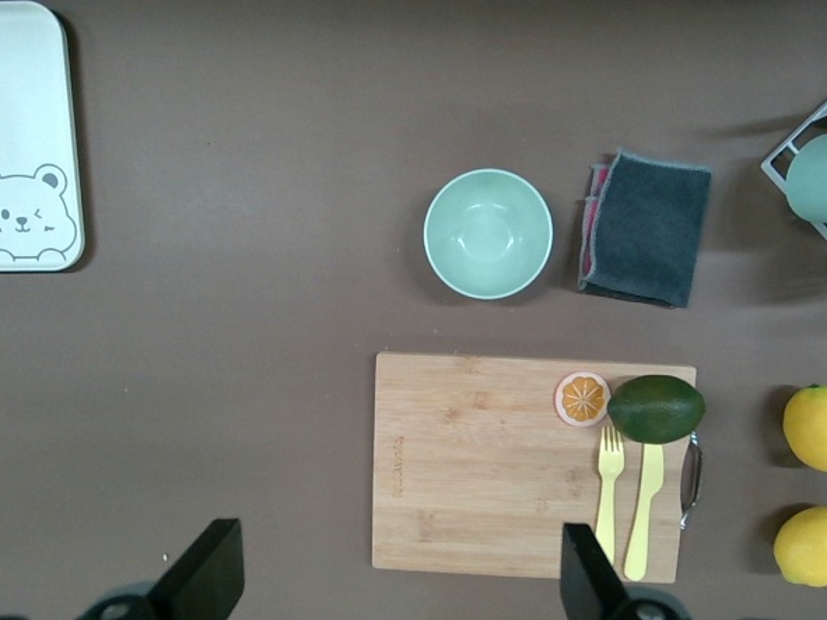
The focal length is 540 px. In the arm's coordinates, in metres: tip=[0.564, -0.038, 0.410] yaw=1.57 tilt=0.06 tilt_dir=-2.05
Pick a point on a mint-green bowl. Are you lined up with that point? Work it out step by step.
Mint-green bowl: at (487, 224)
Going straight down, the gripper lands at: (448, 361)
Error right in the image ≈ 0.041 m
Error up in the image ≈ 0.138 m
Image right, in the arm's axes = (cos(yaw), sin(yaw)) = (cos(1.57), sin(1.57)) = (0.001, 1.000)
Image up, in the arm's axes = (-sin(yaw), cos(yaw)) = (-1.000, 0.001)
Move = error right × image right + error up × image up = 0.041 × (0.001, 1.000) + 0.138 × (-1.000, 0.001) = (-0.138, 0.041) m
Goal = tip + move = (0.564, -0.038) + (-0.138, 0.041) = (0.426, 0.003) m
Distance to move = √((-0.138)² + 0.041²) = 0.144 m
Lined up (within 0.02 m)? 0.144 ≥ 0.02, so no
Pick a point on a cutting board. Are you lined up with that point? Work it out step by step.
Cutting board: at (482, 472)
Going straight down, the gripper lands at: (448, 361)
Error right in the image ≈ 0.034 m
Error up in the image ≈ -0.120 m
Image right, in the arm's axes = (cos(yaw), sin(yaw)) = (cos(1.57), sin(1.57)) = (0.001, 1.000)
Image up, in the arm's axes = (-sin(yaw), cos(yaw)) = (-1.000, 0.001)
Move = error right × image right + error up × image up = 0.034 × (0.001, 1.000) + (-0.120) × (-1.000, 0.001) = (0.120, 0.034) m
Goal = tip + move = (0.564, -0.038) + (0.120, 0.034) = (0.684, -0.004) m
Distance to move = √(0.120² + 0.034²) = 0.125 m
Lined up (within 0.02 m)? 0.125 ≥ 0.02, so no
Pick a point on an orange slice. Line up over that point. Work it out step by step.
Orange slice: at (584, 392)
Going straight down, the gripper lands at: (448, 361)
Error right in the image ≈ 0.139 m
Error up in the image ≈ -0.033 m
Image right, in the arm's axes = (cos(yaw), sin(yaw)) = (cos(1.57), sin(1.57)) = (0.001, 1.000)
Image up, in the arm's axes = (-sin(yaw), cos(yaw)) = (-1.000, 0.001)
Move = error right × image right + error up × image up = 0.139 × (0.001, 1.000) + (-0.033) × (-1.000, 0.001) = (0.033, 0.139) m
Goal = tip + move = (0.564, -0.038) + (0.033, 0.139) = (0.597, 0.101) m
Distance to move = √(0.033² + 0.139²) = 0.143 m
Lined up already (within 0.02 m)? 0.143 ≥ 0.02, so no
